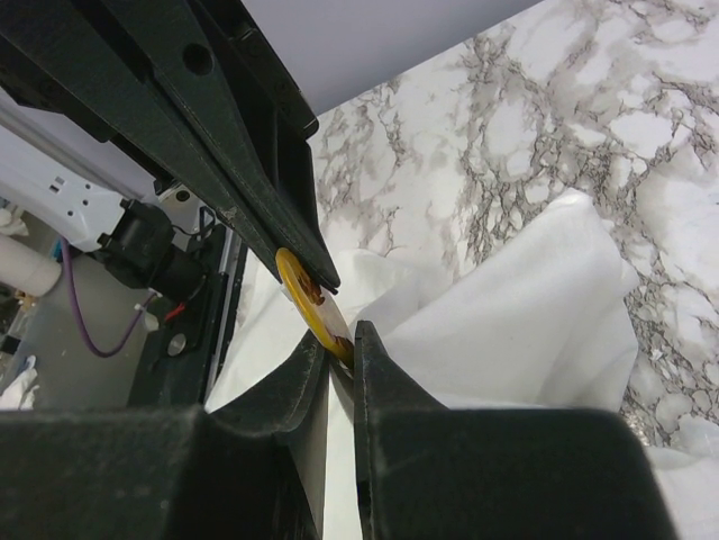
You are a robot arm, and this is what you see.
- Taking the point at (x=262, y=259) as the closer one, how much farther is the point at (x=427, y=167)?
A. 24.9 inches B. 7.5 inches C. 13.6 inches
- C. 13.6 inches
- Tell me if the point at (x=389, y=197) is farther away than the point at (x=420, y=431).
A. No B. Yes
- B. Yes
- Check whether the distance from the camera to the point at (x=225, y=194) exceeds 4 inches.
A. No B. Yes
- B. Yes
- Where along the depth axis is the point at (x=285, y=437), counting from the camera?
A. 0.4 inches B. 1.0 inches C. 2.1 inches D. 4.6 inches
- C. 2.1 inches
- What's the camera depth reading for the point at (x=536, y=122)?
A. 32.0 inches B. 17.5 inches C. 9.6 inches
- B. 17.5 inches
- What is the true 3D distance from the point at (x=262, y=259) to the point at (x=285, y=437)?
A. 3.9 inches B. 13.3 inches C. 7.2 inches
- A. 3.9 inches
